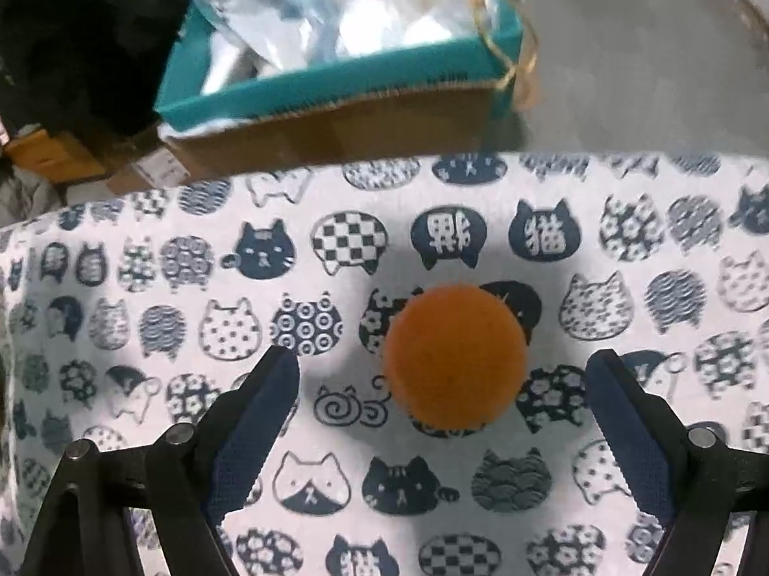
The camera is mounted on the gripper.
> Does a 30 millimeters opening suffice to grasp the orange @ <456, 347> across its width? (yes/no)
No.
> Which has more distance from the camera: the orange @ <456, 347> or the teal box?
teal box
